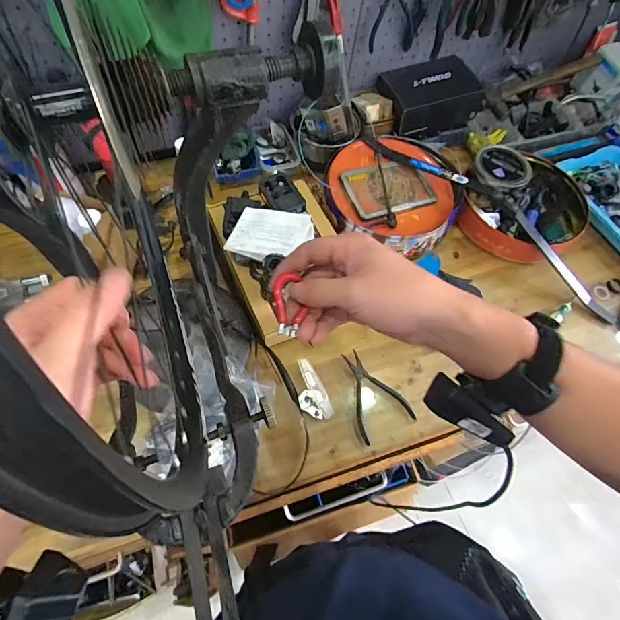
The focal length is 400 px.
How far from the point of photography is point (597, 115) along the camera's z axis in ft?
3.35

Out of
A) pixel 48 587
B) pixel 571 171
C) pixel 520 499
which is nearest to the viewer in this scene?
pixel 48 587

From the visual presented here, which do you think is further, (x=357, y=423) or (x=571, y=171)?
(x=571, y=171)

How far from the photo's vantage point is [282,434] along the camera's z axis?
0.68m

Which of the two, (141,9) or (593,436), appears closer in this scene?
(593,436)

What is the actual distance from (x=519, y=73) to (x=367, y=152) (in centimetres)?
52.3

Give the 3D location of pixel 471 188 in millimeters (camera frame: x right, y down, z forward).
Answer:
(367, -279, 915)

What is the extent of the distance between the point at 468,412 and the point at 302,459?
0.41 m

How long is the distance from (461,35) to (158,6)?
0.67 m

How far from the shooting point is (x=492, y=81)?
3.419 feet

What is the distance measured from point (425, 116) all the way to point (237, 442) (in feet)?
2.94

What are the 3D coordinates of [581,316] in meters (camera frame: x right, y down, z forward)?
(0.563, 0.011, 0.863)

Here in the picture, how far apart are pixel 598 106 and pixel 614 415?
1.08 meters

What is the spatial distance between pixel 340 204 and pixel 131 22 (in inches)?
18.68

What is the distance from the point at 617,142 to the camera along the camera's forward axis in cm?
102.7

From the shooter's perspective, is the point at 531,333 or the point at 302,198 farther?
the point at 302,198

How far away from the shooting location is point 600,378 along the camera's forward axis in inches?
11.52

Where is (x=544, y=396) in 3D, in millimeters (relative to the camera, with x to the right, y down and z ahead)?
(163, 60, 293)

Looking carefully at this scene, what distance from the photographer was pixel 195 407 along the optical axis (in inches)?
14.87

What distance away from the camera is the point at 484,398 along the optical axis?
0.32m

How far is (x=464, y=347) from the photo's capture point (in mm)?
296

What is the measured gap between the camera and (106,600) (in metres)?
1.04

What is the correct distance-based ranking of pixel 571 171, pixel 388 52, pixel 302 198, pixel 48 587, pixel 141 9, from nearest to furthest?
pixel 48 587 → pixel 141 9 → pixel 302 198 → pixel 388 52 → pixel 571 171
